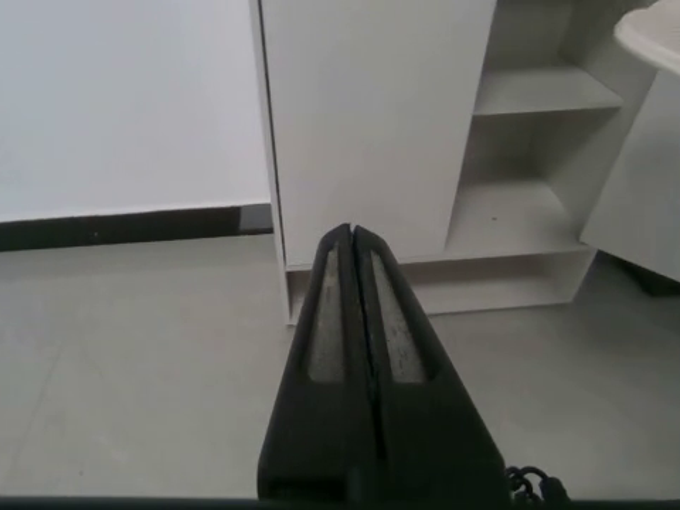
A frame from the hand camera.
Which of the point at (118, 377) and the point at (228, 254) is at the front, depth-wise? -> the point at (118, 377)
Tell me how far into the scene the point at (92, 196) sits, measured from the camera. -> 735 mm
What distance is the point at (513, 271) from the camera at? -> 727 mm
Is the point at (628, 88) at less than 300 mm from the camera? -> no
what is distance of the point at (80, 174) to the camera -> 710 mm
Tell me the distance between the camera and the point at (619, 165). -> 550 mm
